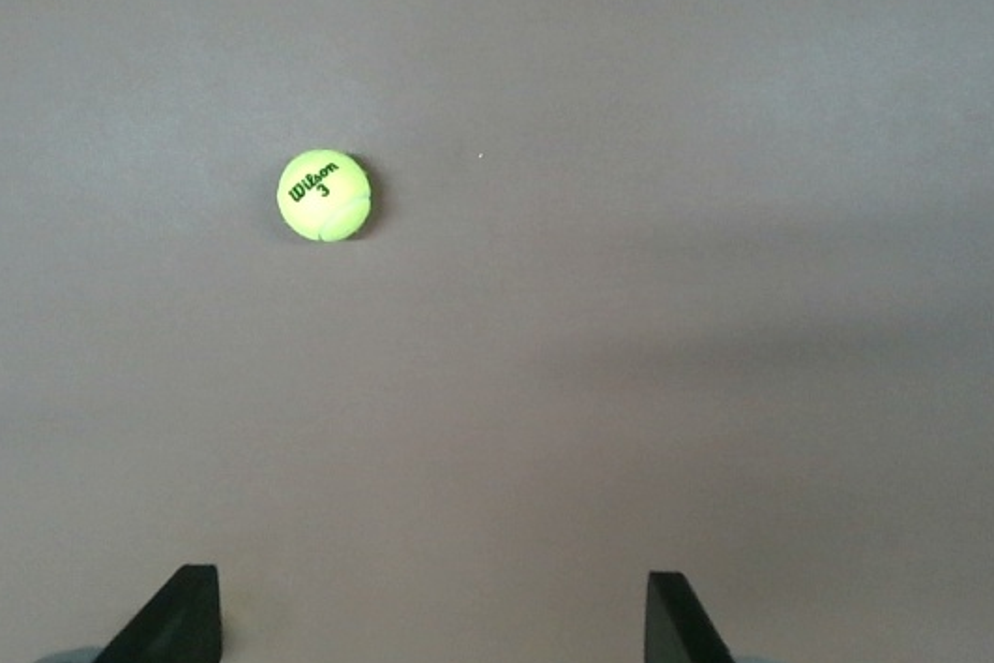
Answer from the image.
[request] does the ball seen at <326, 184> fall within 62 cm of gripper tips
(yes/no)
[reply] yes
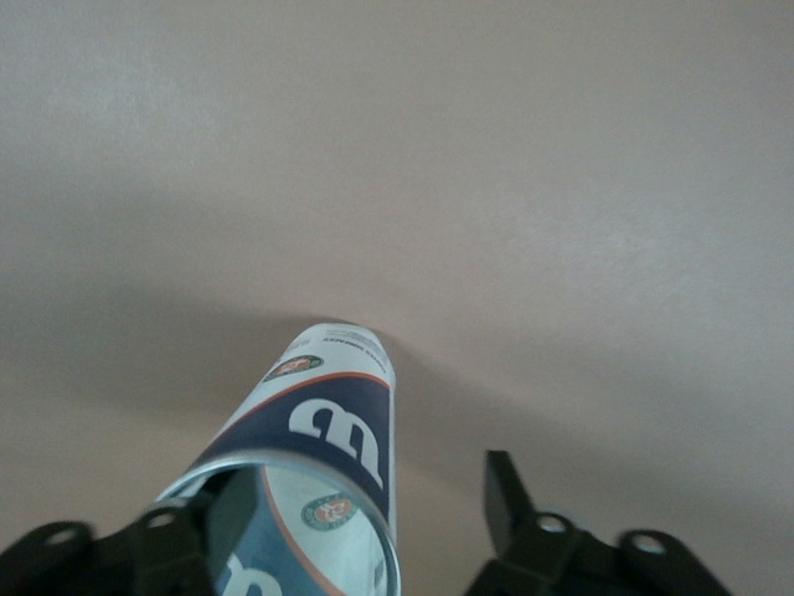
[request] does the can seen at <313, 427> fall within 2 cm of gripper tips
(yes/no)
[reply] no
